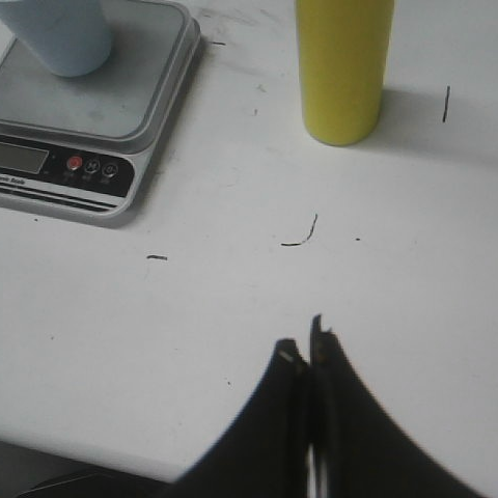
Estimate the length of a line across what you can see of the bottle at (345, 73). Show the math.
True span ≈ 6.0 cm
Edges: (299, 73), (385, 73)
Span in the image = 385 - 299 = 86 px
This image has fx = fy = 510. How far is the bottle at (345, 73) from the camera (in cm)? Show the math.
Depth = focal length * true span / span in the image = 510 * 6.0 / 86 = 35.6 cm
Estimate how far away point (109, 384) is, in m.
0.338
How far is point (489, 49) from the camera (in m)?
0.447
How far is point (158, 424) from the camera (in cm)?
32.6
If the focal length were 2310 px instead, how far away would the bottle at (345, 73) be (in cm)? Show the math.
Depth = focal length * true span / span in the image = 2310 * 6.0 / 86 = 161.2 cm
